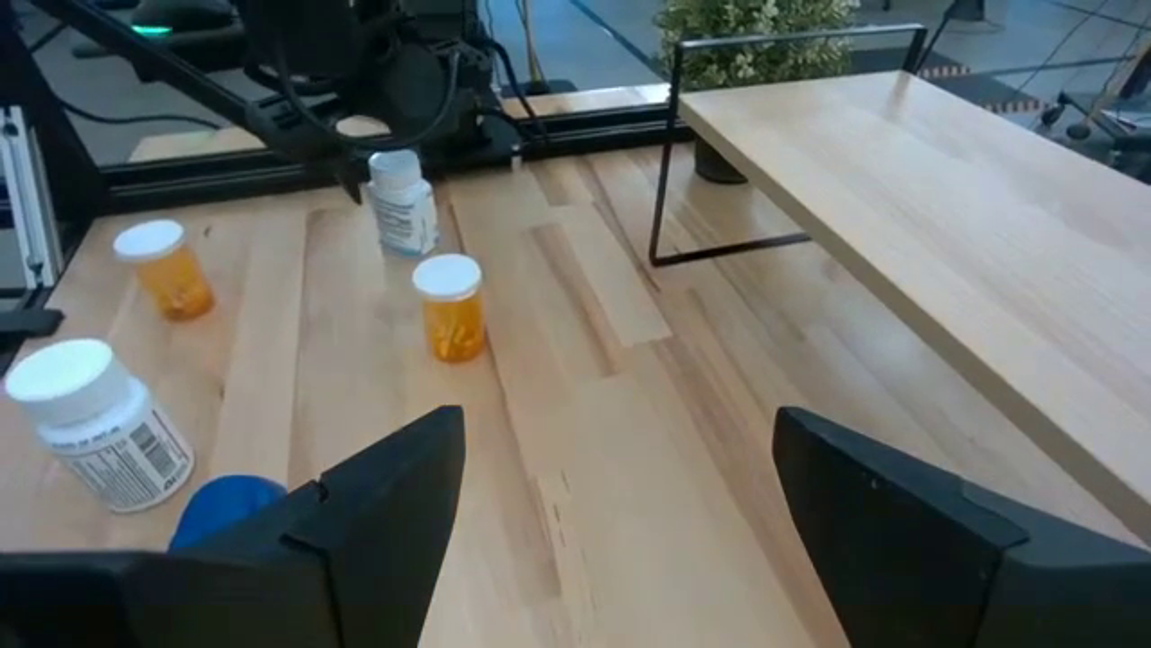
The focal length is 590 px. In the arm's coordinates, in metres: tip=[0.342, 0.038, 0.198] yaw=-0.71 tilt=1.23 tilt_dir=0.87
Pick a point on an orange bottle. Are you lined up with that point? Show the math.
Orange bottle: at (150, 245)
Where the gripper would land, going straight down: below the picture
Offset right in the picture: about -0.312 m
Offset up in the picture: about 0.276 m
Picture right, in the arm's axes = (cos(yaw), sin(yaw)) = (cos(-0.71), sin(-0.71)) = (0.758, -0.652)
Picture up, in the arm's axes = (-sin(yaw), cos(yaw)) = (0.652, 0.758)
Move = offset right * picture right + offset up * picture up = -0.312 * (0.758, -0.652) + 0.276 * (0.652, 0.758) = (-0.057, 0.413) m
Goal = tip + move = (0.342, 0.038) + (-0.057, 0.413) = (0.285, 0.451) m
Length of the move = sqrt((-0.057)^2 + 0.413^2) = 0.417 m
Lined up (within 0.02 m)? 0.417 >= 0.02, so no
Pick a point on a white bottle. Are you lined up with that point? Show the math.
White bottle: at (105, 431)
Where the gripper would land, going straight down: below the picture
Offset right in the picture: about -0.247 m
Offset up in the picture: about 0.114 m
Picture right, in the arm's axes = (cos(yaw), sin(yaw)) = (cos(-0.71), sin(-0.71)) = (0.758, -0.652)
Picture up, in the arm's axes = (-sin(yaw), cos(yaw)) = (0.652, 0.758)
Move = offset right * picture right + offset up * picture up = -0.247 * (0.758, -0.652) + 0.114 * (0.652, 0.758) = (-0.113, 0.247) m
Goal = tip + move = (0.342, 0.038) + (-0.113, 0.247) = (0.229, 0.285) m
Length of the move = sqrt((-0.113)^2 + 0.247^2) = 0.272 m
Lined up (within 0.02 m)? 0.272 >= 0.02, so no
